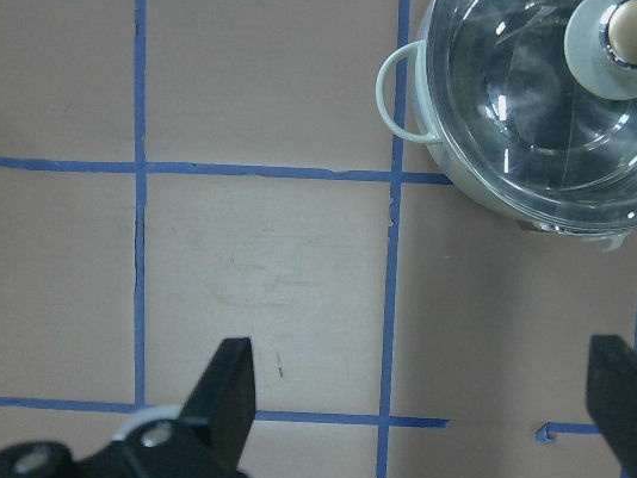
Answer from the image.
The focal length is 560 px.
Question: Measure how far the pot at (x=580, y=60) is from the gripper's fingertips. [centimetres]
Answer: 24.9 cm.

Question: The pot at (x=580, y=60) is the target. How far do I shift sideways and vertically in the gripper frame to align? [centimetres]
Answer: 10.6 cm right; 9.4 cm up.

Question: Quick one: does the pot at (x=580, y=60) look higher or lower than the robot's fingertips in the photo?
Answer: Higher.

